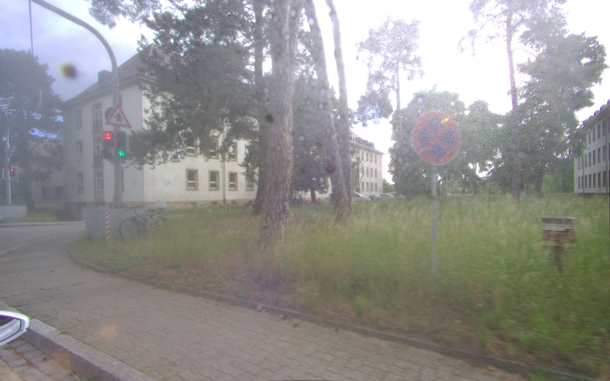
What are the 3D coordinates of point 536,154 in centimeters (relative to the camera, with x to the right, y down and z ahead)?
(2990, -516, 4040)

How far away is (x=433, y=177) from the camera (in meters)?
45.0

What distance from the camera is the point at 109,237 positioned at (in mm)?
9299

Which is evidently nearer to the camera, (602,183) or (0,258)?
(0,258)

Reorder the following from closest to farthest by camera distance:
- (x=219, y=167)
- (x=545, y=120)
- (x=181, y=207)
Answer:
(x=181, y=207) < (x=219, y=167) < (x=545, y=120)

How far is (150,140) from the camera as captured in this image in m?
15.9

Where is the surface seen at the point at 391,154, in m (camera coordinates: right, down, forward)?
(13.14, -6.14, 47.80)

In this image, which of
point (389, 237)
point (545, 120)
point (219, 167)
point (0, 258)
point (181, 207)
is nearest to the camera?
point (389, 237)

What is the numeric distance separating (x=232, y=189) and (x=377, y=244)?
1367 inches

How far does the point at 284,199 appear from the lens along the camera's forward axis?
6.09 m

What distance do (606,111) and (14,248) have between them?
6026 centimetres

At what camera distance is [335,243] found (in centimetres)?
458

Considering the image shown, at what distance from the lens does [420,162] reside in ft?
144

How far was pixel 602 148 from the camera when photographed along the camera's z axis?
45560 mm

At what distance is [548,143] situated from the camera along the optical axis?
40.8 meters

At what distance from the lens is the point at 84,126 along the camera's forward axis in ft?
114

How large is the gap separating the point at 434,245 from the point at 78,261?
735cm

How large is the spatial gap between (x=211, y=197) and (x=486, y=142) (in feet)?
112

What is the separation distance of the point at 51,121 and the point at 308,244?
40.0 meters

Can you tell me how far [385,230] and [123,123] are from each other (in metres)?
9.58

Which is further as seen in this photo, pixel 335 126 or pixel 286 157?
pixel 335 126

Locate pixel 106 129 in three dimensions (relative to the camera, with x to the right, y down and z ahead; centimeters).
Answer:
(-2058, -666, 3229)
